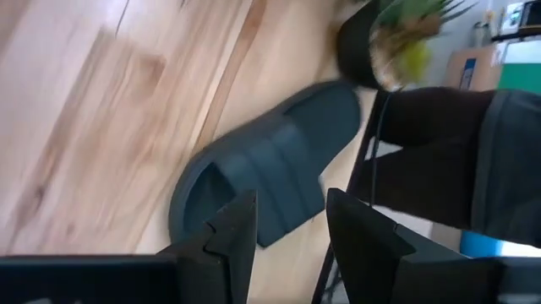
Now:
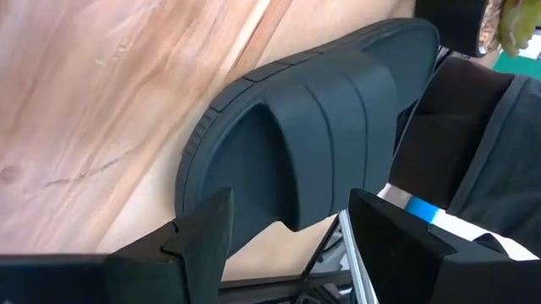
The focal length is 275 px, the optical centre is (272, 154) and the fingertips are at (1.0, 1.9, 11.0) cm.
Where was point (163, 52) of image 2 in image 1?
[149, 145]
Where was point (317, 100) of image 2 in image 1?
[248, 154]
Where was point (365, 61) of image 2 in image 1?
[279, 122]
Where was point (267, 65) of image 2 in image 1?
[218, 137]
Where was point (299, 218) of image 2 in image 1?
[261, 238]
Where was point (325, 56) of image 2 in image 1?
[252, 124]
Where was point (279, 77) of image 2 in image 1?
[223, 143]
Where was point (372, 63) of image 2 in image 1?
[283, 123]
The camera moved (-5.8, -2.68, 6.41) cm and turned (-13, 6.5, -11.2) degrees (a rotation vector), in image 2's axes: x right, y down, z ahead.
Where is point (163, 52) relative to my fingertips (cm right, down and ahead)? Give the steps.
Same point in image 1: (149, 145)
Lens distortion: small
Corrected for the turn = (149, 145) rotated by (13, -6.5, 11.2) degrees = (114, 49)
Disparity in x = 114 − 163 = -49 px
Pixels from centre = 114 − 272 = -158 px
Depth = (focal length × move right − pixels from centre × move ahead) ÷ disparity = (275 × (-5.8) − (-158) × 6.41) ÷ (-49) = (-1595 − (-1012.78)) ÷ (-49) = -582.22 ÷ (-49) = 11.9 cm
Right of the camera = (x − centre x) × depth ÷ focal length = (163 − 272) × 11.9 ÷ 275 = -4.7 cm
Down from the camera = (y − centre y) × depth ÷ focal length = (52 − 154) × 11.9 ÷ 275 = -4.4 cm
From the fingertips = (right, down, depth) − fingertips = (-4.7, -4.4, 11.9) − (1.0, 1.9, 11.0) = (-5.7, -6.3, 0.9) cm
Between the fingers? no
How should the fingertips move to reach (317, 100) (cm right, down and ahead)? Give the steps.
Same point in image 1: (248, 154)
Lens distortion: small
Corrected for the turn = (248, 154) rotated by (13, -6.5, 11.2) degrees = (222, 82)
Disparity in x = 222 − 317 = -95 px
Pixels from centre = 222 − 272 = -50 px
Depth = (focal length × move right − pixels from centre × move ahead) ÷ disparity = (275 × (-5.8) − (-50) × 6.41) ÷ (-95) = (-1595 − (-320.5)) ÷ (-95) = -1274.5 ÷ (-95) = 13.4 cm
Right of the camera = (x − centre x) × depth ÷ focal length = (317 − 272) × 13.4 ÷ 275 = 2.2 cm
Down from the camera = (y − centre y) × depth ÷ focal length = (100 − 154) × 13.4 ÷ 275 = -2.6 cm
From the fingertips = (right, down, depth) − fingertips = (2.2, -2.6, 13.4) − (1.0, 1.9, 11.0) = (1.2, -4.5, 2.4) cm
Between the fingers? no
